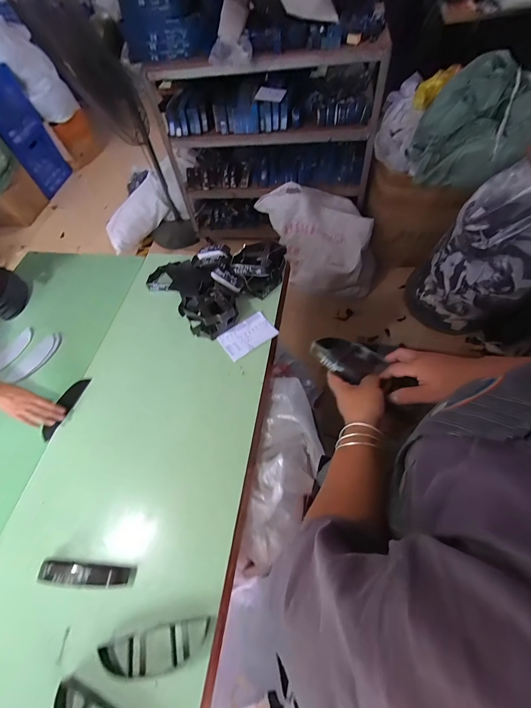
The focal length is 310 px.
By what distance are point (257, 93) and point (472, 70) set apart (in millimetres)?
798

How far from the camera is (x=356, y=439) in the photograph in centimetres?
38.1

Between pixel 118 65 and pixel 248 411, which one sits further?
pixel 118 65

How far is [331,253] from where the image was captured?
156.9 cm

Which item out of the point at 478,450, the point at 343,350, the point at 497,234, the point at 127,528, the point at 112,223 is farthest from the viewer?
the point at 112,223

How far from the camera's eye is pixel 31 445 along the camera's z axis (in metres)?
0.811

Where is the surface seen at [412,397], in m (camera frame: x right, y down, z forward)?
(0.201, 0.059, 0.417)

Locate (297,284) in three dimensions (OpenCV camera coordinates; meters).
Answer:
(0.202, -0.435, 1.902)

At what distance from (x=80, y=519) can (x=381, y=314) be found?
165.5 cm

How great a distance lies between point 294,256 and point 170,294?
86.3cm

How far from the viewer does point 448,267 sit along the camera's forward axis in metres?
1.331

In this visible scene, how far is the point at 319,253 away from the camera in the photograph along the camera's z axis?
1584 millimetres

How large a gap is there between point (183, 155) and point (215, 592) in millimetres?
2231

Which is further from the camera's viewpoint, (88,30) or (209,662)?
(88,30)

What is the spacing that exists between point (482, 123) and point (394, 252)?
701 millimetres

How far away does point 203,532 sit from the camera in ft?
2.121

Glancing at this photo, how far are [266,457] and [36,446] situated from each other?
2.020 feet

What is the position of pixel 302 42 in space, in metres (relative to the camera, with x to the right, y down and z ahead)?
(0.130, -1.105, 1.083)

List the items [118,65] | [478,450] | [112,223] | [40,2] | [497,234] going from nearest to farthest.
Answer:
1. [478,450]
2. [497,234]
3. [40,2]
4. [118,65]
5. [112,223]

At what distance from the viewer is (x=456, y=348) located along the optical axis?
1532mm

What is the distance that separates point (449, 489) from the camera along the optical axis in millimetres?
176

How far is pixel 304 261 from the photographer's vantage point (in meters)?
1.632

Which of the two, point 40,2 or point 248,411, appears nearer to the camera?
point 248,411
